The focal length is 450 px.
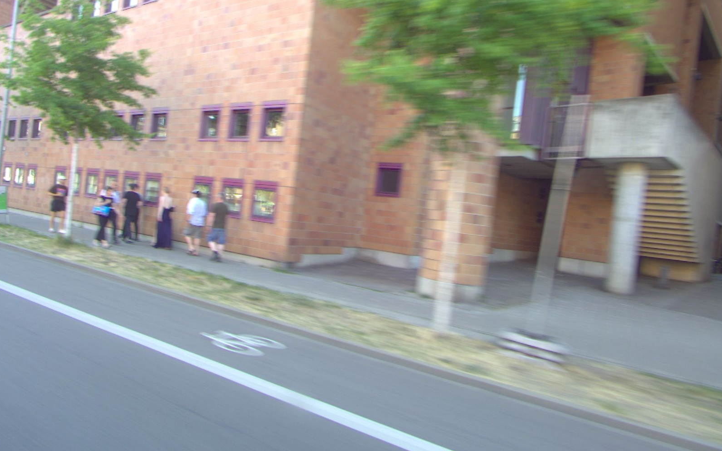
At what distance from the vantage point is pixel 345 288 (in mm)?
9618

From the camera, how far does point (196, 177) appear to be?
12.7 meters

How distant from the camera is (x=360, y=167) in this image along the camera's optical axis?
13.6 m

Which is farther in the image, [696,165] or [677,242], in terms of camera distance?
[677,242]

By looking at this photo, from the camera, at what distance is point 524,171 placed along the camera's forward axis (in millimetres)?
15819

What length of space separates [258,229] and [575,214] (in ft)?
35.7

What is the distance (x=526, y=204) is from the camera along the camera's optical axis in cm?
1836

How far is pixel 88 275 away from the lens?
8592 millimetres

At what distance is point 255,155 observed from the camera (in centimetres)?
1157

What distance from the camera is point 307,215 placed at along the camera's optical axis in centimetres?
1155

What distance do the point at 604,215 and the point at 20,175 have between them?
76.8ft

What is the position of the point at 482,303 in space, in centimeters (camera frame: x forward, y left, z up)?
(934, -249, -154)

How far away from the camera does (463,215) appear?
29.8 ft

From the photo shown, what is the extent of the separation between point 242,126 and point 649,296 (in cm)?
1295

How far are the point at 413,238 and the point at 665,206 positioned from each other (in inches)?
301

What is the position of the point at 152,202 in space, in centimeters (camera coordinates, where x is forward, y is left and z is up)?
(1421, 681, 73)

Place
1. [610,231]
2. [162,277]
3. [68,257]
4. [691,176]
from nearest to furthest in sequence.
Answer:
[162,277] < [68,257] < [691,176] < [610,231]

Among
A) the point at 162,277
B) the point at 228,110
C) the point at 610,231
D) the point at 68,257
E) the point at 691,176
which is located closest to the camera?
the point at 162,277

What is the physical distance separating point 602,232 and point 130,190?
15.0m

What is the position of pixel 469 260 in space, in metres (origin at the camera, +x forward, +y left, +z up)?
(9.15, -2.17, -0.69)

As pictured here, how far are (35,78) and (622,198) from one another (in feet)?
51.4

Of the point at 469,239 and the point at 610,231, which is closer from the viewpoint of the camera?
the point at 469,239

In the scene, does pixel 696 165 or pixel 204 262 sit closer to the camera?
pixel 204 262
